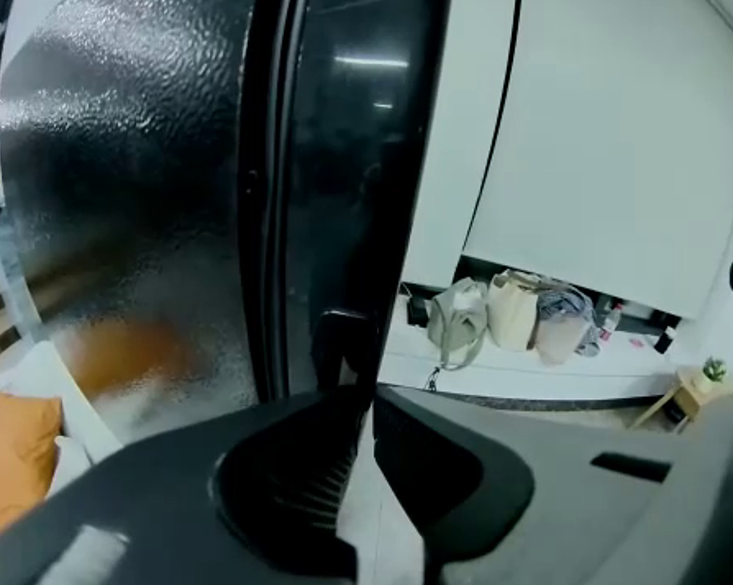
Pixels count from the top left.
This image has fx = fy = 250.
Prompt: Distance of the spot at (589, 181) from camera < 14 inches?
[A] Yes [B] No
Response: B

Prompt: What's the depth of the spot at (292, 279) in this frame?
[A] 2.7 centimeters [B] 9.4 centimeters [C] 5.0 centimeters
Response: B

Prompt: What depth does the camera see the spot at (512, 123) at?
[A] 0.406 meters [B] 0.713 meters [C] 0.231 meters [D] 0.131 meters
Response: B

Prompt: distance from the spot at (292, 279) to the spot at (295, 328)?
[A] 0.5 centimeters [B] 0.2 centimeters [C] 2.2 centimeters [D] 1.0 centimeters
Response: C

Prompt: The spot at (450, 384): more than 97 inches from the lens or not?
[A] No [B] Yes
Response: A

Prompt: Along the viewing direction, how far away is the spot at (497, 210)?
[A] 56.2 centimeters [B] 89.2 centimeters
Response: B

